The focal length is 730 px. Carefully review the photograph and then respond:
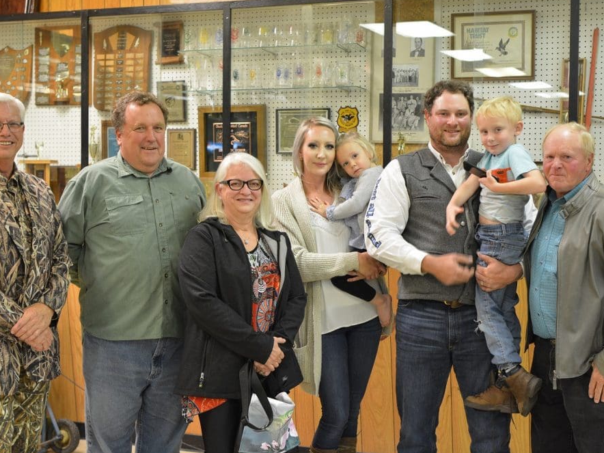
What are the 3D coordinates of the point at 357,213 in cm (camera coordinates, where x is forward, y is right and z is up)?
(298, 22, 5)

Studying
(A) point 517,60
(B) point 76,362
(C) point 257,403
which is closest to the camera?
(C) point 257,403

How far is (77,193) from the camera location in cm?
275

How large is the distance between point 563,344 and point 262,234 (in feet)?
3.73

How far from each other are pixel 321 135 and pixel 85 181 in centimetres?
95

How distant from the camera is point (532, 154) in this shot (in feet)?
12.4

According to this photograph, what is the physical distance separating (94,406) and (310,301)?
3.04 feet

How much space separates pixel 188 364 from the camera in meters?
2.58

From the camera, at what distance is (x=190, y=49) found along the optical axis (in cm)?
448

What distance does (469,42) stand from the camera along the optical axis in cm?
396

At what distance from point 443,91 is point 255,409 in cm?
137

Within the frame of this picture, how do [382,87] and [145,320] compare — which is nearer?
[145,320]

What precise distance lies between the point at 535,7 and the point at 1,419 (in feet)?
10.4

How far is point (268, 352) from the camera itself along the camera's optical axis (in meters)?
2.56

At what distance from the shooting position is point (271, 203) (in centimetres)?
283

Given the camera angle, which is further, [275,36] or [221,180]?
[275,36]

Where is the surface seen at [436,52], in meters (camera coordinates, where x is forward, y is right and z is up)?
(4.01, 0.74, 0.95)

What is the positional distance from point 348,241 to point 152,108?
3.13ft

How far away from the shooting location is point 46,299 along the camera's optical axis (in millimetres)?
2605

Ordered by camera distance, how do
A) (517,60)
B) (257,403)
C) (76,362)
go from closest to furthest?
(257,403) → (517,60) → (76,362)

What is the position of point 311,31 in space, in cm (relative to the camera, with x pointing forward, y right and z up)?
(425, 6, 114)

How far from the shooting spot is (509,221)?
2.68 m

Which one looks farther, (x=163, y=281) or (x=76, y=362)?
(x=76, y=362)
